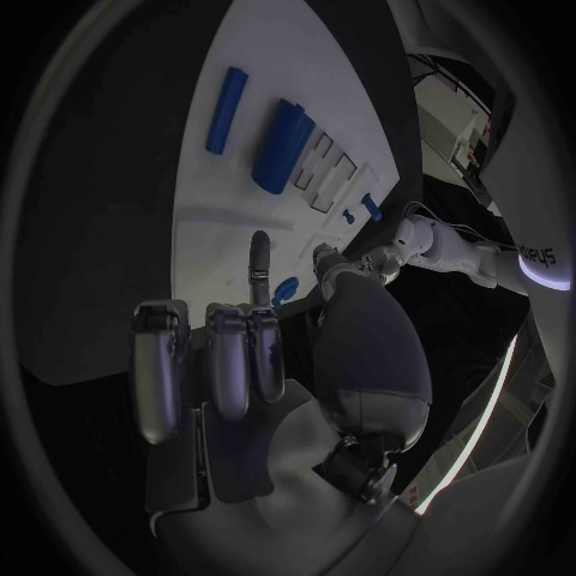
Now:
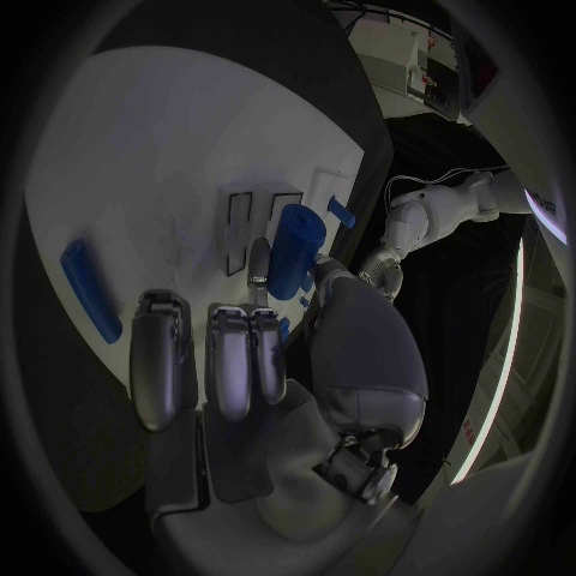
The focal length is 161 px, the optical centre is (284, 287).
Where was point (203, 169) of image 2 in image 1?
[314, 109]
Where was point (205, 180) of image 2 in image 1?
[312, 116]
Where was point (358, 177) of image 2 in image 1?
[389, 196]
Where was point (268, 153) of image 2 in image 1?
[345, 129]
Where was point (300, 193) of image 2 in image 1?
[354, 166]
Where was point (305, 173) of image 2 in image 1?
[358, 160]
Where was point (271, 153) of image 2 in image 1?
[347, 131]
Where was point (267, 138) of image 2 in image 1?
[348, 120]
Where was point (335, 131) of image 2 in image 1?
[385, 146]
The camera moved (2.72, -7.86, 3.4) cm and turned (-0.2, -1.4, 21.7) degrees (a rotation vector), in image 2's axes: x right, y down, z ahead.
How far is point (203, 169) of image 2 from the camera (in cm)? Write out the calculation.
Match in image 1: (314, 109)
Lens distortion: too large to triangulate
Depth by eye ~ 7.9 cm
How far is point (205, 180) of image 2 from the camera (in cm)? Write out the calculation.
Match in image 1: (312, 116)
Lens distortion: too large to triangulate
Depth by eye ~ 8.3 cm
